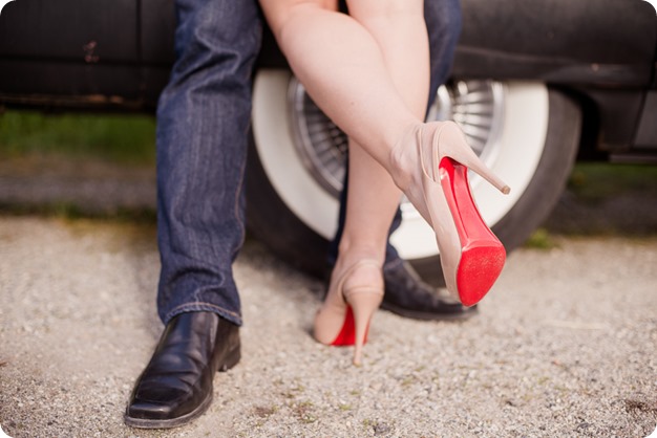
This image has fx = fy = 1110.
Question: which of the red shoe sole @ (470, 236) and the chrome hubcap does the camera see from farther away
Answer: chrome hubcap

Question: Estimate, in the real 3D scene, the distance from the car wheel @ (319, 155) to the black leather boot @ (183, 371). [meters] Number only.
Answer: 0.65

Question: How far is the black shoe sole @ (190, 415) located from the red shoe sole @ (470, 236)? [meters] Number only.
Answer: 0.44

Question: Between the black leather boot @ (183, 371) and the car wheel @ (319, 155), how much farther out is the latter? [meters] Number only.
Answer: 0.53

